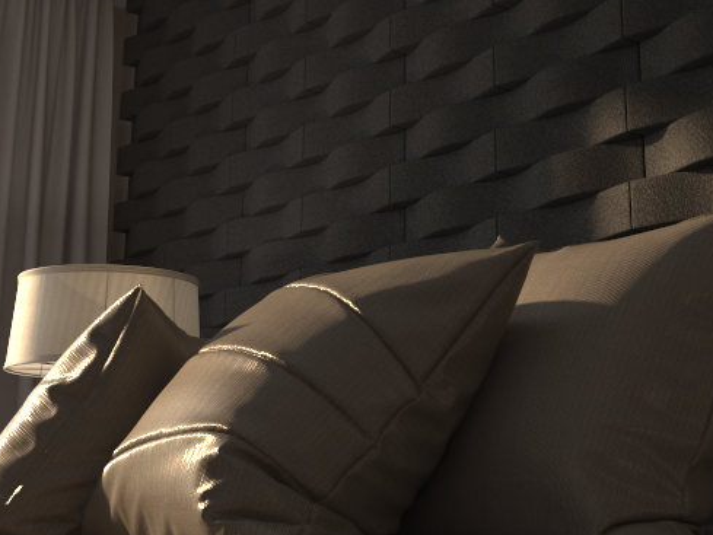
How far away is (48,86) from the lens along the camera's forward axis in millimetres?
4513

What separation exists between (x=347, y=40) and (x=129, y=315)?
172cm

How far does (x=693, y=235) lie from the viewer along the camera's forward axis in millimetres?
1661

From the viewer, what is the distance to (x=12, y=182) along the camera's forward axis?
14.5ft

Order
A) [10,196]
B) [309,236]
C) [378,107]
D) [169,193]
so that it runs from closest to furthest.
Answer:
[378,107] → [309,236] → [169,193] → [10,196]

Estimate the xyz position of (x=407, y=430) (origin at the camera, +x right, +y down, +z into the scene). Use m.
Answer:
(0.06, 0.20, 1.62)

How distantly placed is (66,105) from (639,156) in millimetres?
2570

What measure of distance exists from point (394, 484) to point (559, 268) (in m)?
0.37

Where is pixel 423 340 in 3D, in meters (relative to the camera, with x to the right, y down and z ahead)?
(0.09, 0.09, 1.62)

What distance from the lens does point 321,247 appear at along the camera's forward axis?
3.45 m

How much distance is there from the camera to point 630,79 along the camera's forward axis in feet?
8.42

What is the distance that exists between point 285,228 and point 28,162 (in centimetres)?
128

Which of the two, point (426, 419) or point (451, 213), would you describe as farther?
point (451, 213)

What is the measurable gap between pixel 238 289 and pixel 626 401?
227cm

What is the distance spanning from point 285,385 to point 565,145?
50.7 inches

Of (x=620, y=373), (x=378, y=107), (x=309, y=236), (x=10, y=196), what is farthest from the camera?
(x=10, y=196)

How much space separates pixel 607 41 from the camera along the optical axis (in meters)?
2.58

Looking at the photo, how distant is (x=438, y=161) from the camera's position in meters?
3.06

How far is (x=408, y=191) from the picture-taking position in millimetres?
3105

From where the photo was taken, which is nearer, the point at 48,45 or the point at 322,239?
the point at 322,239

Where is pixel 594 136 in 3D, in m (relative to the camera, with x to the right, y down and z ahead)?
(0.49, -0.27, 2.61)

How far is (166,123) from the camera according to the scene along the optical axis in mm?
4292
